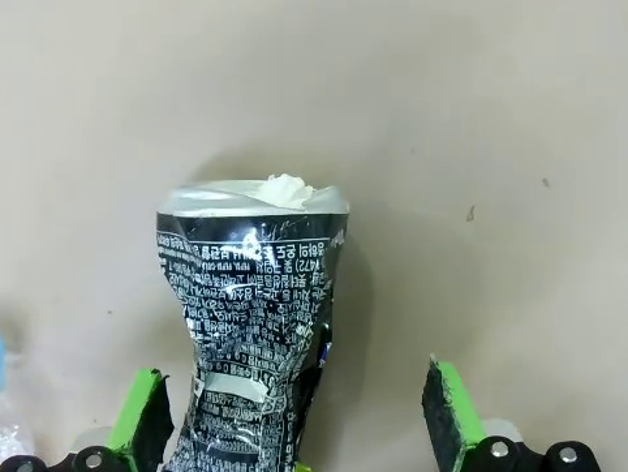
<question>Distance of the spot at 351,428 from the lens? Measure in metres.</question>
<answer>0.184m.</answer>
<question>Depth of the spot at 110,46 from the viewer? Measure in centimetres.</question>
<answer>15.6cm.</answer>
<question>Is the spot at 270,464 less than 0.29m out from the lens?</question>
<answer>Yes.</answer>
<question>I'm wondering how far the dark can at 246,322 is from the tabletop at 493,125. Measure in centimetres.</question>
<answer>11.5cm.</answer>
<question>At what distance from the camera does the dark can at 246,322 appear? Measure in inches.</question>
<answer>5.0in.</answer>
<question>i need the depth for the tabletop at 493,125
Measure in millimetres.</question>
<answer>166mm.</answer>
